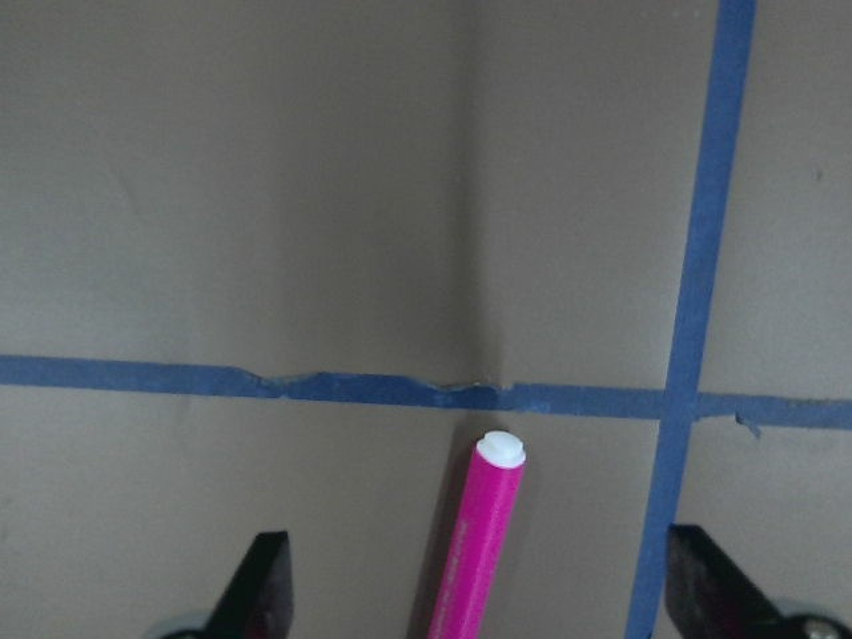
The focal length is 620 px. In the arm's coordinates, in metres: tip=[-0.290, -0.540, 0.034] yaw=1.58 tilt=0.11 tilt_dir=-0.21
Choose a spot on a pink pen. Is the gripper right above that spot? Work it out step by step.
Pink pen: pixel (495, 471)
Spot straight below the gripper: (469, 486)
Gap right in the image ~ 0.008 m
Gap up in the image ~ 0.006 m
Image right, in the arm's axes = (cos(yaw), sin(yaw)) = (cos(1.58), sin(1.58)) = (-0.009, 1.000)
Image up, in the arm's axes = (-sin(yaw), cos(yaw)) = (-1.000, -0.009)
Move = gap right * image right + gap up * image up = 0.008 * (-0.009, 1.000) + 0.006 * (-1.000, -0.009) = (-0.006, 0.008) m
Goal = tip + move = (-0.290, -0.540) + (-0.006, 0.008) = (-0.296, -0.532) m
Distance to move = sqrt((-0.006)**2 + 0.008**2) = 0.010 m
Lined up (within 0.02 m)? 0.010 < 0.02, so yes
